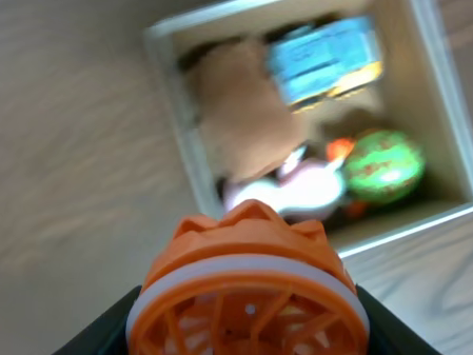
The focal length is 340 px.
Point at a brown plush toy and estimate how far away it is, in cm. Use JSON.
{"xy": [251, 129], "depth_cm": 25.3}
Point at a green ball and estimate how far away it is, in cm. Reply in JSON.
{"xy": [383, 168], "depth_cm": 27.3}
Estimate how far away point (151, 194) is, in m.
0.326
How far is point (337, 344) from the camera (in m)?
0.070
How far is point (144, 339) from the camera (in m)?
0.069
